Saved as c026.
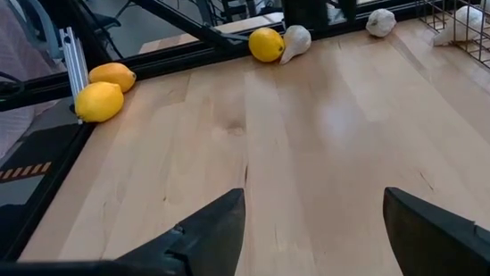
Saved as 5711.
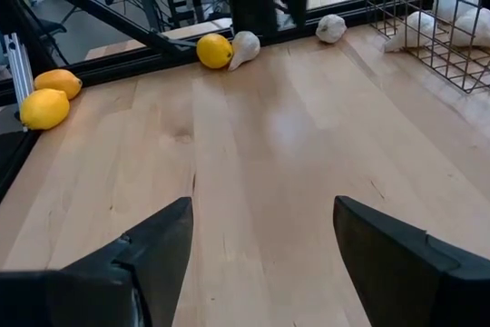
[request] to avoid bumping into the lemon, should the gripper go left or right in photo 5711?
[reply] right
